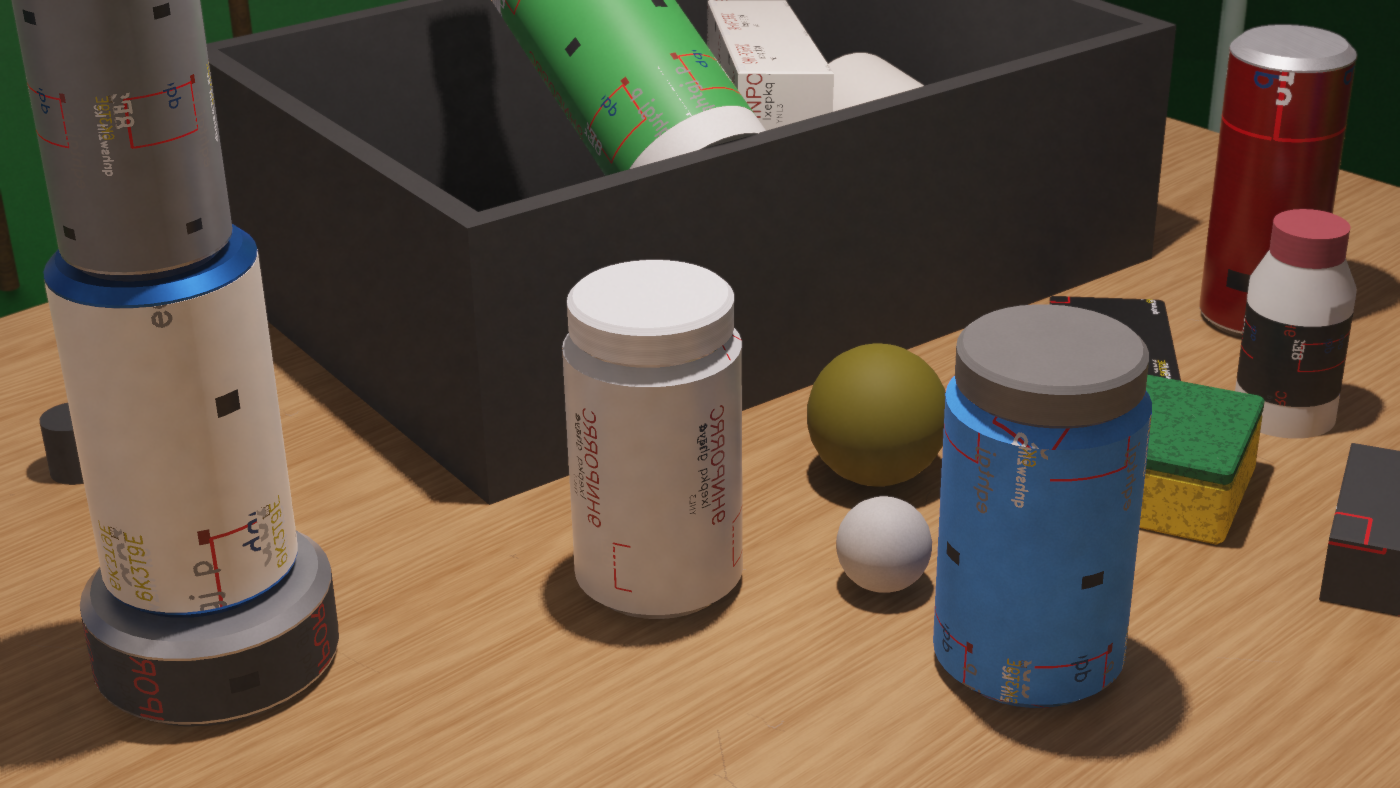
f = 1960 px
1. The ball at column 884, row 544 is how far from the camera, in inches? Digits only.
27.6
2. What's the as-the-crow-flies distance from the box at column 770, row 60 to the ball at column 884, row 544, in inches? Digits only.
10.7
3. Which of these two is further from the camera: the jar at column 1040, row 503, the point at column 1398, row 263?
point at column 1398, row 263
